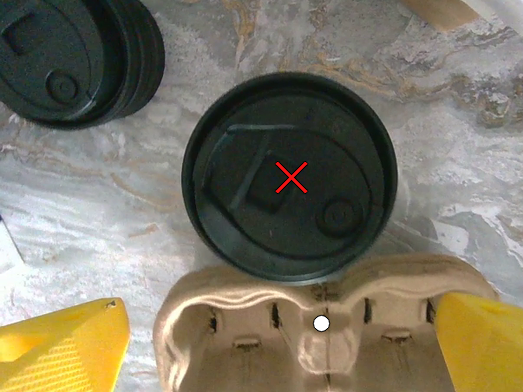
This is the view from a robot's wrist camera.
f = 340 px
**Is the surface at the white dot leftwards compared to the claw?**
no

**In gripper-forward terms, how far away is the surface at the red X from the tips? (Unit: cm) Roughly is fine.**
5 centimeters

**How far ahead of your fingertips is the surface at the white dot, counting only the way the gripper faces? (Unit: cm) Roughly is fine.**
8 centimeters

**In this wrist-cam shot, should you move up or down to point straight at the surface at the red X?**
up

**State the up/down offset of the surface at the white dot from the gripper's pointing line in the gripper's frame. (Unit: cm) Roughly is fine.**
10 centimeters down

